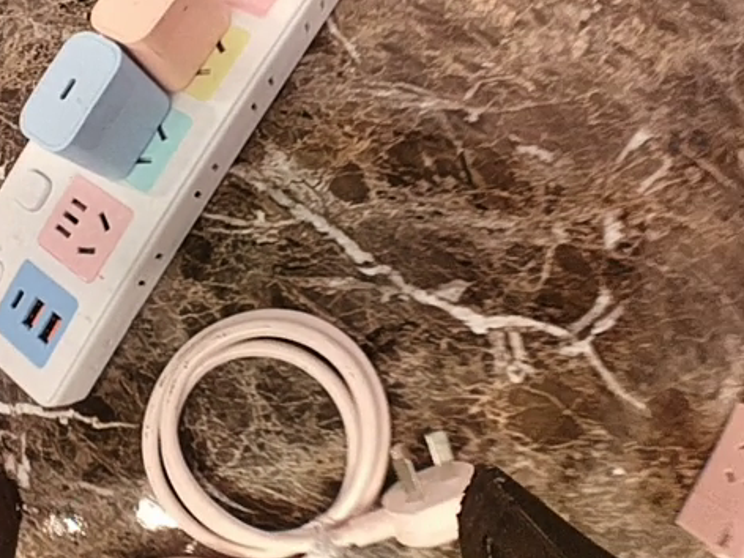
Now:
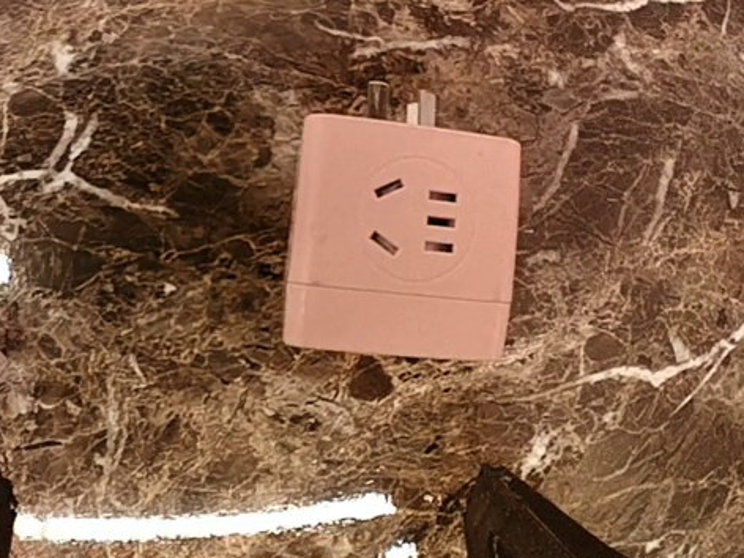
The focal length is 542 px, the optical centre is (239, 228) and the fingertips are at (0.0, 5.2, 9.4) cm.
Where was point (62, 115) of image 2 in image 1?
[597, 289]
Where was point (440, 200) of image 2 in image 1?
out of view
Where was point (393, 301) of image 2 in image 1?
out of view
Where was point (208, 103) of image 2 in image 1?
[700, 333]
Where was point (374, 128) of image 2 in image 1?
out of view
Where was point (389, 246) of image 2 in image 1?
out of view
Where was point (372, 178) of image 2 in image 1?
out of view
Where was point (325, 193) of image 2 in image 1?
out of view
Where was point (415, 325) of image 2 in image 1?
out of view
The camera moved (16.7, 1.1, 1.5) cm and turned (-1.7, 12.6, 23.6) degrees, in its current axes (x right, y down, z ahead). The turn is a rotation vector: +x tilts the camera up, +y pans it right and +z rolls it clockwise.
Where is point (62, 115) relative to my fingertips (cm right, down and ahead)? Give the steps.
Same point in image 1: (597, 289)
Lens distortion: too large to triangulate
Estimated depth ≈ 19.8 cm
Right of the camera ≈ -6.8 cm
Down from the camera ≈ -4.3 cm
Offset = (right, down, depth) - fingertips = (-6.8, -4.3, 19.8) - (0.0, 5.2, 9.4) = (-6.8, -9.5, 10.4) cm
Between the fingers? no
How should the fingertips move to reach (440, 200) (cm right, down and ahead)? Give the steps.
Same point in image 1: out of view, so can't triangulate
Estimated depth ≈ 12.9 cm
Right of the camera ≈ 5.0 cm
Down from the camera ≈ -0.7 cm
Offset = (right, down, depth) - fingertips = (5.0, -0.7, 12.9) - (0.0, 5.2, 9.4) = (5.0, -5.9, 3.5) cm
Between the fingers? no
